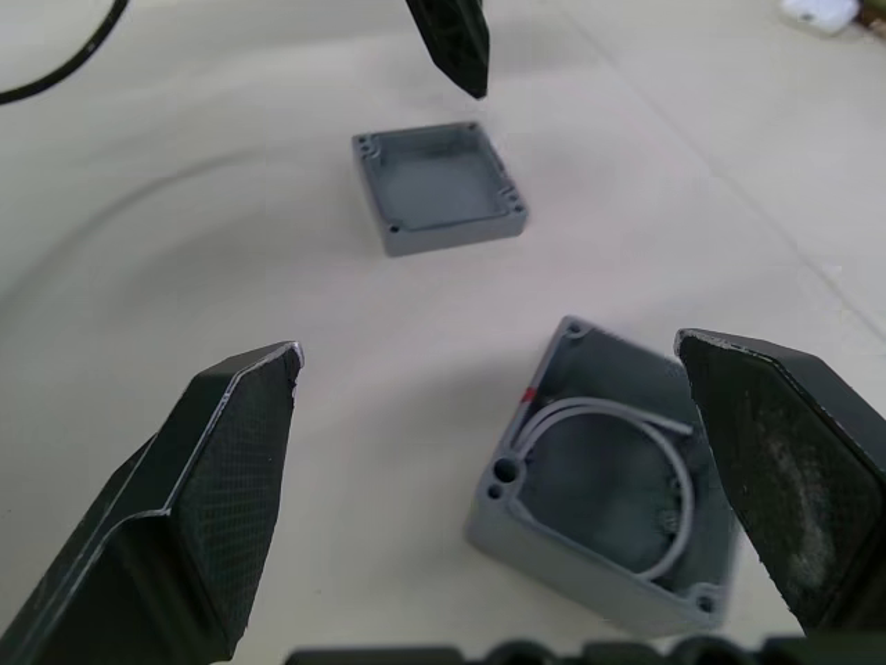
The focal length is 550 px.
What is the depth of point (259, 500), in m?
0.080
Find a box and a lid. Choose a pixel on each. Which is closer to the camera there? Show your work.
Box: pixel (611, 492), depth ≈ 18.9 cm
Lid: pixel (436, 183), depth ≈ 27.5 cm
Compare the depths: 18.9 < 27.5
Answer: box
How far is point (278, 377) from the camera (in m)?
0.093
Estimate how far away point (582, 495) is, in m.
0.188
